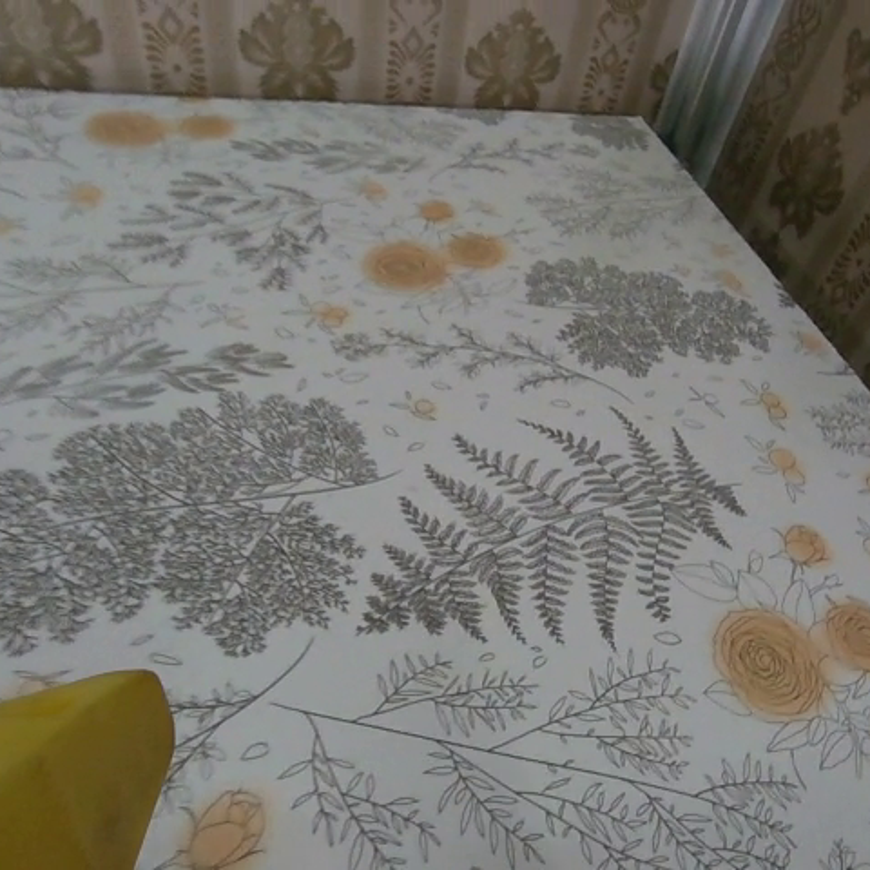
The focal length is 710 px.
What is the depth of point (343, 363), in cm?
29.8
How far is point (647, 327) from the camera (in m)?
0.36
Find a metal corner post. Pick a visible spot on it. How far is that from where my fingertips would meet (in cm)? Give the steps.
Where the fingertips would meet: at (523, 704), depth ≈ 9.3 cm
Metal corner post: at (718, 73), depth ≈ 50.5 cm
Forward = object depth − fingertip depth = 50.5 − 9.3 = 41.2 cm
Right of the fingertips ≈ 14.6 cm
Down from the fingertips ≈ -29.5 cm
Straight-line distance = √(forward² + right² + down²) = √(41.2² + 14.6² + (-29.5)²) = 52.7 cm
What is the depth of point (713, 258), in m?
0.41
